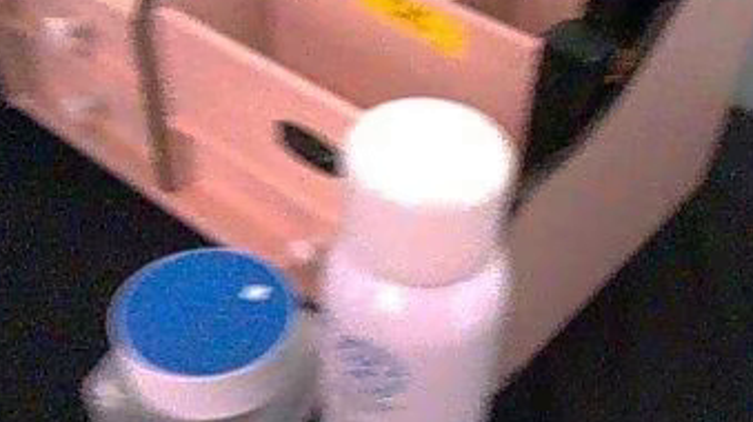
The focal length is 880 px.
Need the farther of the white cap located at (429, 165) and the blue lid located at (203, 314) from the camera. Farther: the blue lid
